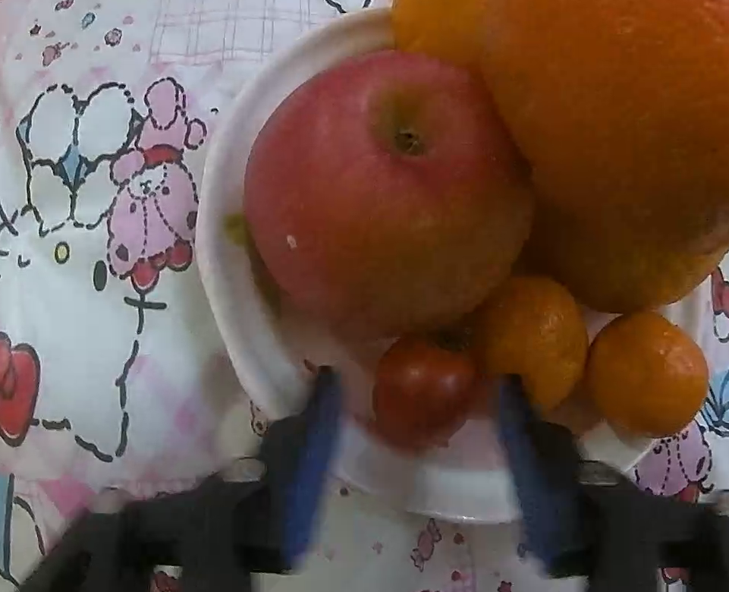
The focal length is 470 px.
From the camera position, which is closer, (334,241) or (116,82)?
(334,241)

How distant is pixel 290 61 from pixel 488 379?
0.13 m

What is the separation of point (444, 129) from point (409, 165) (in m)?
0.01

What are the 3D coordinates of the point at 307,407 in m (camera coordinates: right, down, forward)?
(-0.013, 0.026, 0.105)

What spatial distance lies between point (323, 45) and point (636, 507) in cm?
16.9

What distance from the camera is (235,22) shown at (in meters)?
0.17

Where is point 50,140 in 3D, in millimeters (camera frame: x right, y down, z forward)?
(-123, -56, 143)

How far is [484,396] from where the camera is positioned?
0.446 ft

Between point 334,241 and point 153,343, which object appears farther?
point 153,343

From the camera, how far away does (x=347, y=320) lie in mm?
122

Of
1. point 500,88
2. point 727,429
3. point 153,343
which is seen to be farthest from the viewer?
point 727,429

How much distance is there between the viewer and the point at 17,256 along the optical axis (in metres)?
0.13

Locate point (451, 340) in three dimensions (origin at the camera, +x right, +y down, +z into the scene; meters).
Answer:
(0.024, 0.013, 0.130)

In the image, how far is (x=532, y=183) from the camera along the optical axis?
0.11 m

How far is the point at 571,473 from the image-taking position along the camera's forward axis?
7.7cm

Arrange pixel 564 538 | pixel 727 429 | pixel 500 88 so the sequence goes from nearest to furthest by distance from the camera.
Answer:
pixel 564 538 < pixel 500 88 < pixel 727 429

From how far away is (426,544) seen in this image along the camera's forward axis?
0.14 m

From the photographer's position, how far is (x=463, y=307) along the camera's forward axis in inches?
4.81

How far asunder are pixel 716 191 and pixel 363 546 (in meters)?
0.14

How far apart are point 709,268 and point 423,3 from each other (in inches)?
5.16

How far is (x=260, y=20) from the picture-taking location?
17.1 cm

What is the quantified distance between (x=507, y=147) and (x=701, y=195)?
0.172 feet

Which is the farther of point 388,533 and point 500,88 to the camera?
point 388,533
